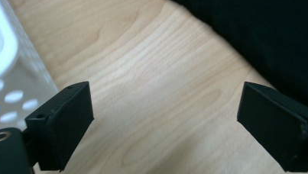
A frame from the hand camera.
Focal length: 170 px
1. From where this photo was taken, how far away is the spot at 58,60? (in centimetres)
Maybe 16.8 centimetres.
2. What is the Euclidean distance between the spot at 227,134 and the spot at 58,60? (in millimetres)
176 millimetres
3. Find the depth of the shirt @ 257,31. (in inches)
Somewhere near 7.3 inches.
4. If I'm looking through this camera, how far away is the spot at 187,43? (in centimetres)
Somewhere near 18.4 centimetres.
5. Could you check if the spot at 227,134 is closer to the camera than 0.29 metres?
yep
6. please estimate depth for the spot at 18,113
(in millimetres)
I'd estimate 113 millimetres.
